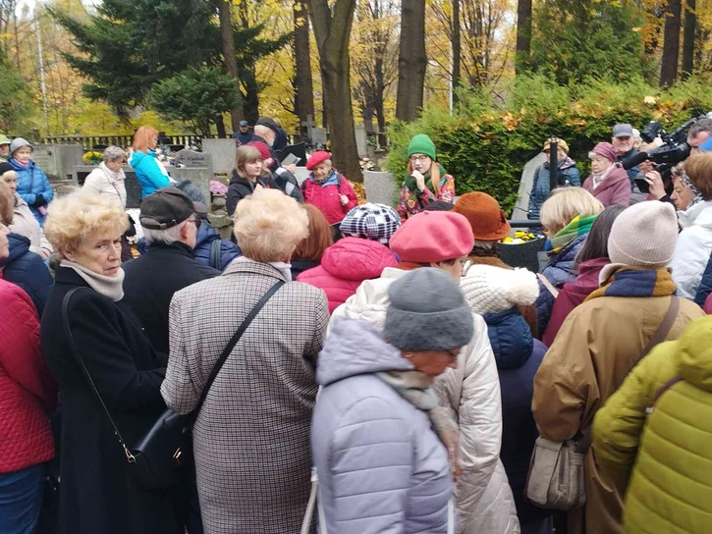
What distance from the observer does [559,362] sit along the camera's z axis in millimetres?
3061

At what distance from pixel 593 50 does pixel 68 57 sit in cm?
1628

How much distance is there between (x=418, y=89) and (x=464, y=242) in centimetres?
1231

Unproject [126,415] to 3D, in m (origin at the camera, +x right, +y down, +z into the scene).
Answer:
(-0.90, 0.58, 3.24)

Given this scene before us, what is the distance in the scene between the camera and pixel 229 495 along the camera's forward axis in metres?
3.03

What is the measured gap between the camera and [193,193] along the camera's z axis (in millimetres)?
5034

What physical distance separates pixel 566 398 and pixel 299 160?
11727 mm

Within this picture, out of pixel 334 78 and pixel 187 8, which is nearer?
pixel 334 78

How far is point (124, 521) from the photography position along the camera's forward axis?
330 cm

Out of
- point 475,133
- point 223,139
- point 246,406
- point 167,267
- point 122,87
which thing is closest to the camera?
point 246,406

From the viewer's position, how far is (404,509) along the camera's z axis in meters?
2.13

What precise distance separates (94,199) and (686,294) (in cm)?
281

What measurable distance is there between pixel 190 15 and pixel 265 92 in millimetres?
10153

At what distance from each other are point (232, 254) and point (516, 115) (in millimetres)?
7721

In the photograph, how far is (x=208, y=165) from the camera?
1702cm

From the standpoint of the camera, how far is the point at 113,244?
3.26 m

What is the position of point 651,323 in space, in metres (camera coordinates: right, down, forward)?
(1.09, 0.21, 3.06)

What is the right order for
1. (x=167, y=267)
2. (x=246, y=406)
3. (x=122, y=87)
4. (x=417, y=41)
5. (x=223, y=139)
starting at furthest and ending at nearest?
(x=122, y=87), (x=223, y=139), (x=417, y=41), (x=167, y=267), (x=246, y=406)

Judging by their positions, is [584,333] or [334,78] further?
[334,78]

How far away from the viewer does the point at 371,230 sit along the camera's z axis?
403cm

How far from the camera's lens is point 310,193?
27.8 ft

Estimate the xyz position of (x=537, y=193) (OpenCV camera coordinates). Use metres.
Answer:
(2.04, -0.82, 9.31)

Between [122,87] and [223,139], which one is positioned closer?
[223,139]
